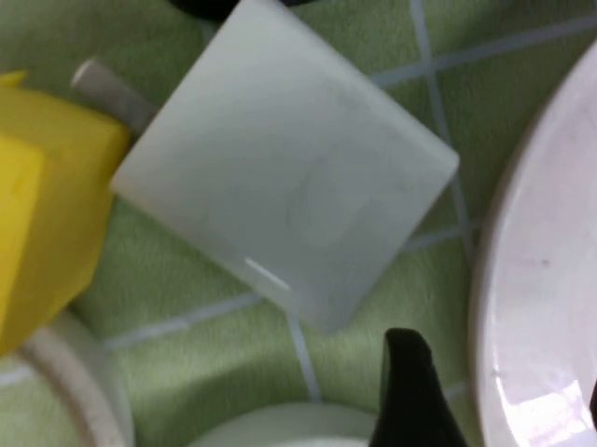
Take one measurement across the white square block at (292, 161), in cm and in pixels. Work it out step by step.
Physical size ≈ 5.6 cm
Endpoints: (219, 263), (359, 71)
Size in pixels = √((359 − 219)² + (263 − 71)²) = 238 px
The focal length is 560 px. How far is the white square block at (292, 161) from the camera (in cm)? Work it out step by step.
Depth = focal length × physical size ÷ size in pixels = 560 × 5.6 ÷ 238 = 13.2 cm
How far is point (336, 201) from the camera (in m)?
0.14
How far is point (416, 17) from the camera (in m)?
0.16
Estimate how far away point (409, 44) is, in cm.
15.7
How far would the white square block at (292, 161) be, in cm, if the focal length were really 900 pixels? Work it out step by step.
Depth = focal length × physical size ÷ size in pixels = 900 × 5.6 ÷ 238 = 21.2 cm
